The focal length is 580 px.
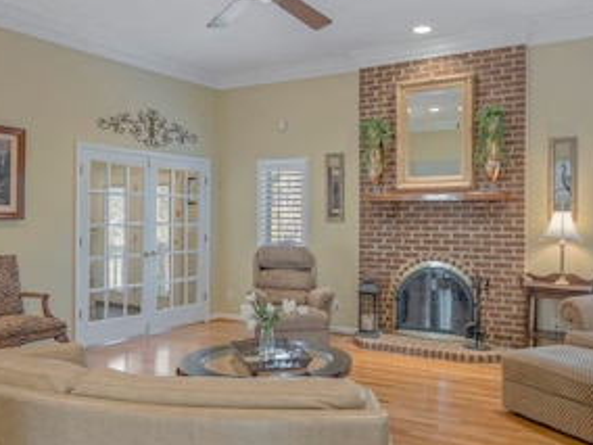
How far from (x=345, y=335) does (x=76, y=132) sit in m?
3.52

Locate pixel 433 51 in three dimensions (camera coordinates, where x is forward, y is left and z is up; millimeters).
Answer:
(5950, -1428, 1764)

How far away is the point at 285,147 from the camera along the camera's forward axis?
7.09m

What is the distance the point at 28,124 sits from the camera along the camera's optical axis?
5564 mm

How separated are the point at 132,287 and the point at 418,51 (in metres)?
4.00

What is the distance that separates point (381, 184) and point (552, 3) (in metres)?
2.42

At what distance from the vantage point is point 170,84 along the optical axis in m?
6.99

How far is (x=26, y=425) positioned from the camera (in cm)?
179

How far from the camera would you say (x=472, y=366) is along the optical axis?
5.11m

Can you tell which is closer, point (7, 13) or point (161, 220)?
point (7, 13)

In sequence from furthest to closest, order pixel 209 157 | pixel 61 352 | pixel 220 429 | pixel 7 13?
pixel 209 157
pixel 7 13
pixel 61 352
pixel 220 429

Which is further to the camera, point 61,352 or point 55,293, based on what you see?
point 55,293

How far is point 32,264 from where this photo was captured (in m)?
5.60

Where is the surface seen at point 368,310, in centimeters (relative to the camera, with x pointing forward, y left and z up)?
(629, -80, -96)

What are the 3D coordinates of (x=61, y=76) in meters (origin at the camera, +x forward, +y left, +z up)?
(5.83, 2.24, 1.41)

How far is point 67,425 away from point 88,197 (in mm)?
4679

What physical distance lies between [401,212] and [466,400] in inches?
97.8

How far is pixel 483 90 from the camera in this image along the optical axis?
5696 mm

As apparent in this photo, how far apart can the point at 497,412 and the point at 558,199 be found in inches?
91.4

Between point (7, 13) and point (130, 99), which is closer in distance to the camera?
point (7, 13)

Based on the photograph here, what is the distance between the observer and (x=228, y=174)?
24.9 feet

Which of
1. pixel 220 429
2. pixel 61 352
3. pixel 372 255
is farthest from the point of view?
pixel 372 255

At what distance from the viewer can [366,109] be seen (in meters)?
6.41
